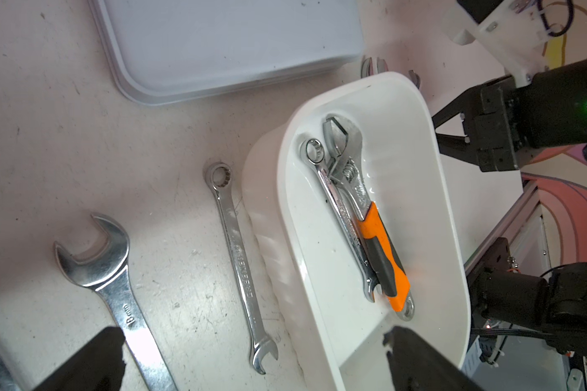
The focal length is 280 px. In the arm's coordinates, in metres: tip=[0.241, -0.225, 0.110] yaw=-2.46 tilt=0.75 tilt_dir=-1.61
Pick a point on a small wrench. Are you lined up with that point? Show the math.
Small wrench: at (217, 175)
Going straight down, the gripper lands at: (173, 280)
Error right in the picture ~ 0.029 m
Error up in the picture ~ 0.064 m
Picture right, in the arm's axes = (cos(yaw), sin(yaw)) = (cos(-2.46), sin(-2.46)) = (-0.777, -0.630)
Picture up, in the arm's axes = (-sin(yaw), cos(yaw)) = (0.630, -0.777)
Move = error right * picture right + error up * picture up = 0.029 * (-0.777, -0.630) + 0.064 * (0.630, -0.777) = (0.018, -0.068) m
Goal = tip + move = (0.241, -0.225) + (0.018, -0.068) = (0.259, -0.293) m
Distance to move = sqrt(0.018**2 + (-0.068)**2) = 0.070 m
Lined up (within 0.02 m)? 0.070 >= 0.02, so no
